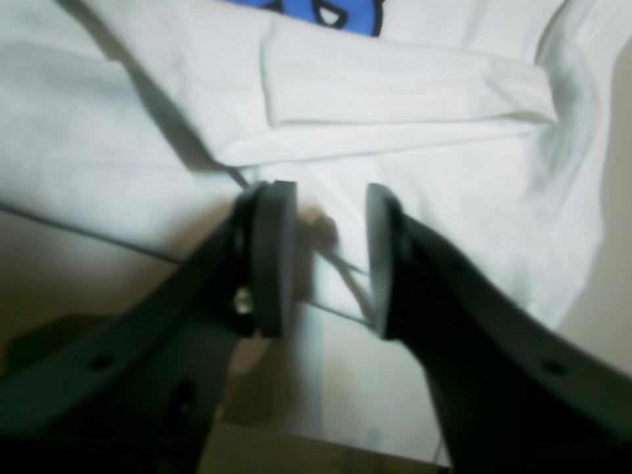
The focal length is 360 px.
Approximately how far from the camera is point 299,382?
15.0cm

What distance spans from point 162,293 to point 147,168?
0.074 metres

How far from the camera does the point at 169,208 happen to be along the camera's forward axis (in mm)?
134

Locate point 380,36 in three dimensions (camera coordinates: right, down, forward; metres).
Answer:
(0.028, -0.087, 0.156)

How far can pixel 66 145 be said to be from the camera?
123 millimetres

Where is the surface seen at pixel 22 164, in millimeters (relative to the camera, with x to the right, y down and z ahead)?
(-96, -24, 120)

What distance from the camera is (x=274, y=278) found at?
0.282 feet

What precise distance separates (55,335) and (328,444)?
4.49 inches

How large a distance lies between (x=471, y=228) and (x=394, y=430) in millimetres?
100

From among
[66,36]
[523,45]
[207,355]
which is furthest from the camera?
[523,45]

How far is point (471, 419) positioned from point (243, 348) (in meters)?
0.096

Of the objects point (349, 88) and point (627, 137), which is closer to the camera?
point (349, 88)

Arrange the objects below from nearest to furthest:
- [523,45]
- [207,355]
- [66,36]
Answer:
[207,355], [66,36], [523,45]

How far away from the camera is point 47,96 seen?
12.2 centimetres

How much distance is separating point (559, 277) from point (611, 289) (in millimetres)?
51

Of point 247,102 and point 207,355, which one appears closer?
point 207,355

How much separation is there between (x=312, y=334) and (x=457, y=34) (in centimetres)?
15.2

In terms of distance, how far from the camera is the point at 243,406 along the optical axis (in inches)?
5.65

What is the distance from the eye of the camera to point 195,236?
0.447ft

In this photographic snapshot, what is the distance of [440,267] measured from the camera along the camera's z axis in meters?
0.078

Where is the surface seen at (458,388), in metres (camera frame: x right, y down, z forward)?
(0.028, 0.030, 0.071)

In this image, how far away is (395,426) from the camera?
0.542 feet
